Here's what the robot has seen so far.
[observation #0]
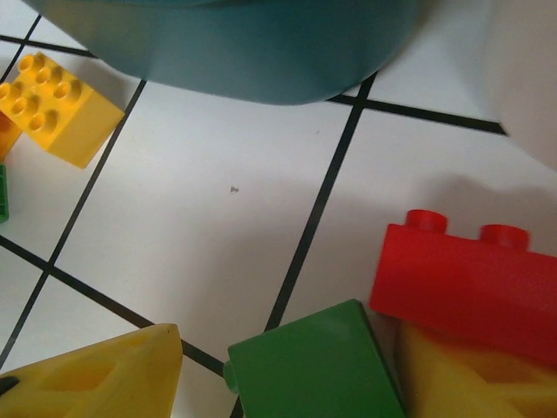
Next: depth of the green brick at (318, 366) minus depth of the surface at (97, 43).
My estimate is -3.5 cm.
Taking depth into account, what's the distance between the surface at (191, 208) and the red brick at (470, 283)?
It's about 9.5 cm.
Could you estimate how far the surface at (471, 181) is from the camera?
It's about 10.1 cm away.
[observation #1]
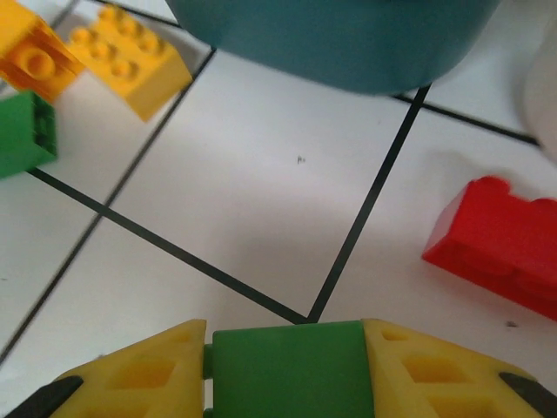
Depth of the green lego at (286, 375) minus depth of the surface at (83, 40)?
About -7.3 cm.
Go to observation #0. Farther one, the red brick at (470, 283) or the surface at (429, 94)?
It would be the surface at (429, 94).
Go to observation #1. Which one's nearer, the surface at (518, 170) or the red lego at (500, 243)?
The red lego at (500, 243) is closest.
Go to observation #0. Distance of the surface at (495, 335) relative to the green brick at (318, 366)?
Close to 4.1 cm.
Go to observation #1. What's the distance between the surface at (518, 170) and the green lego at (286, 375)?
roughly 11.3 cm
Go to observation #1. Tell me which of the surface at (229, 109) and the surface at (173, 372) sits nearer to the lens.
Closer: the surface at (173, 372)
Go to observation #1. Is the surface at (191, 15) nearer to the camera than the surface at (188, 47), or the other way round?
The closer one is the surface at (191, 15).
